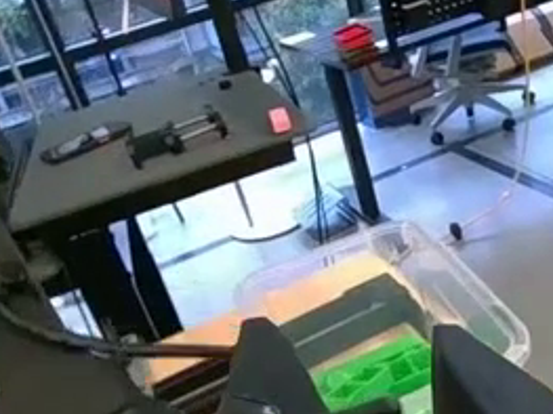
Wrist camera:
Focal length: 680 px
The camera is separated from point [32, 45] by 3.37 meters.
Point [524, 89] lies at roughly 3.64 meters from the camera.
The distance from the camera to point [480, 45] is 3.45 meters.
The depth at point [85, 116] is 1.44 meters.
